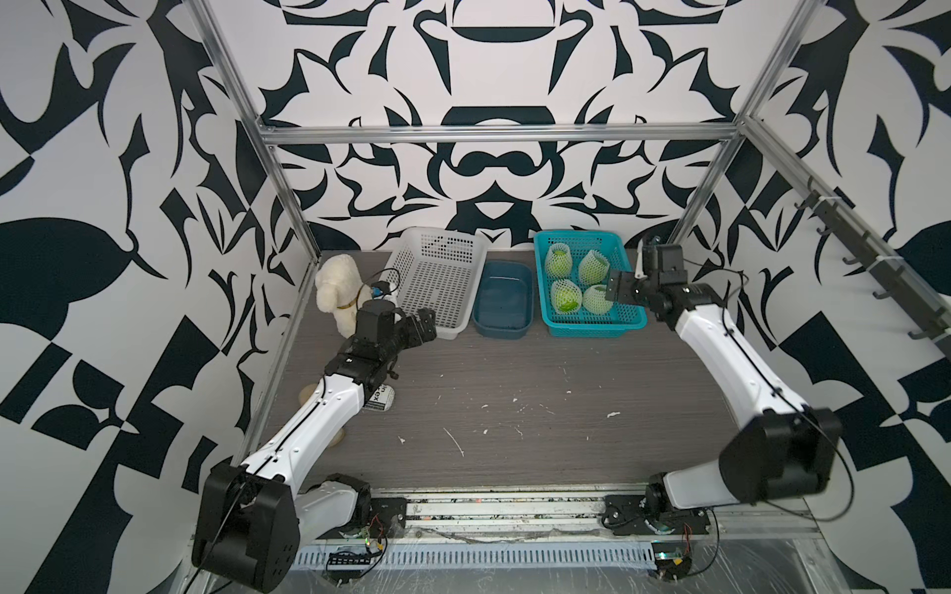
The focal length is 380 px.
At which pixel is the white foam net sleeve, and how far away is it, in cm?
(558, 259), 109.5 cm
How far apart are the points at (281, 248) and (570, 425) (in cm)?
91.9
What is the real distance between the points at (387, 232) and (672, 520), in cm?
103.6
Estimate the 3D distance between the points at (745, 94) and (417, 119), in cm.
78.5
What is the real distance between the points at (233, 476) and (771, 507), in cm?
64.9
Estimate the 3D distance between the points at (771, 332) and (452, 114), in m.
0.909
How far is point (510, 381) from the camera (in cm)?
95.7
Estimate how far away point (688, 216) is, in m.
1.137
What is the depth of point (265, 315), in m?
1.003
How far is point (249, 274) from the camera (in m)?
0.938
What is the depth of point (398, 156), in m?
1.018
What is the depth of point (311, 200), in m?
1.115
